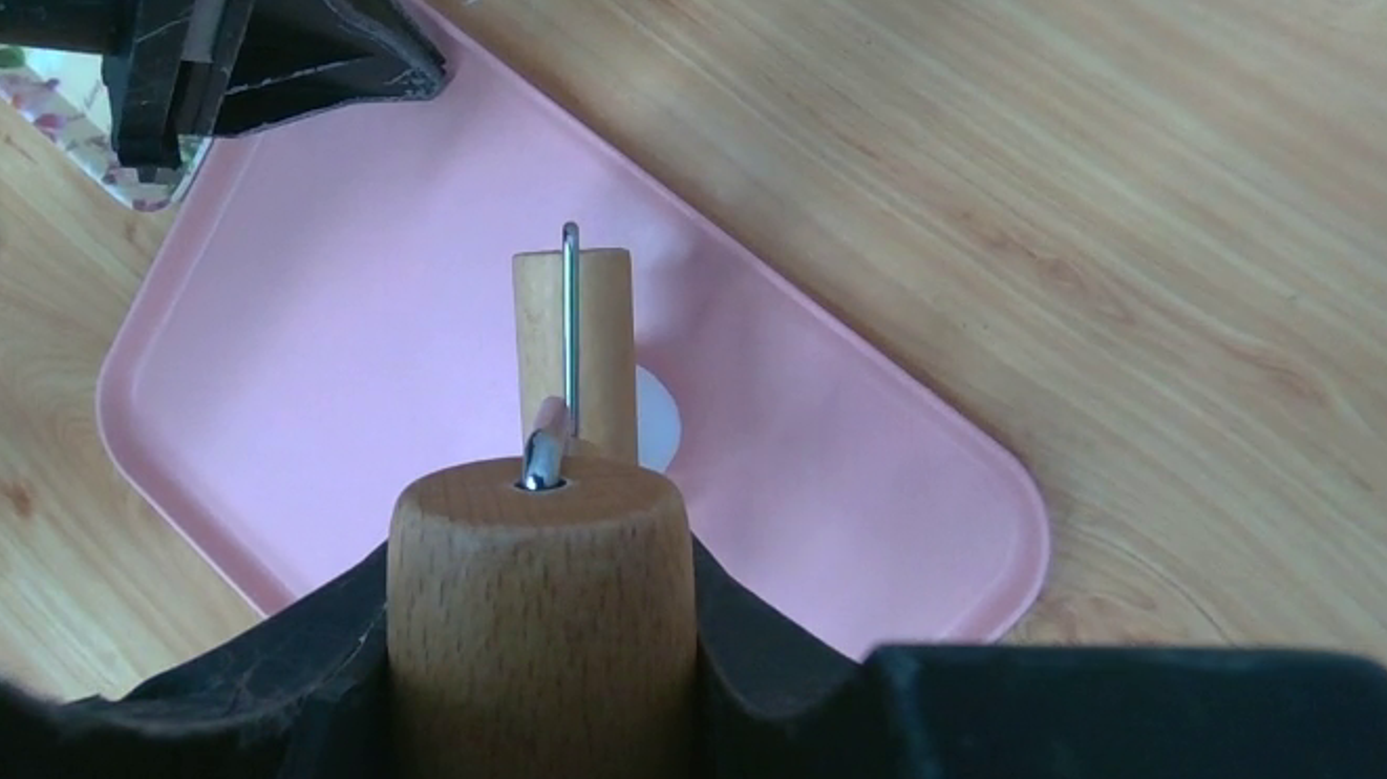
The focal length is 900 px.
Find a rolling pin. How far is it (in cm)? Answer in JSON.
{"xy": [542, 546], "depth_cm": 8.0}
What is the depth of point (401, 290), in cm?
32.2
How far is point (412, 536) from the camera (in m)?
0.08
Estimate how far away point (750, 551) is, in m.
0.29
